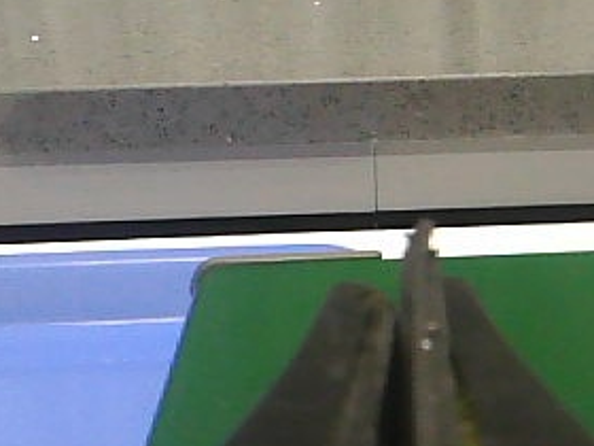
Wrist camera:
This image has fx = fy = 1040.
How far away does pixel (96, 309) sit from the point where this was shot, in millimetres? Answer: I'd say 519 millimetres.
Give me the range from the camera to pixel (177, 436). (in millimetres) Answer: Roughly 344 millimetres.
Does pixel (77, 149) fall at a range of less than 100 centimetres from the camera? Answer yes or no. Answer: Yes
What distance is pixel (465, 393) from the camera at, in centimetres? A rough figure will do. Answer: That's 9 centimetres.
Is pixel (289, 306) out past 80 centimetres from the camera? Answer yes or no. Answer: No
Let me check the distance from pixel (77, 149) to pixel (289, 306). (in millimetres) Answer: My estimate is 235 millimetres.
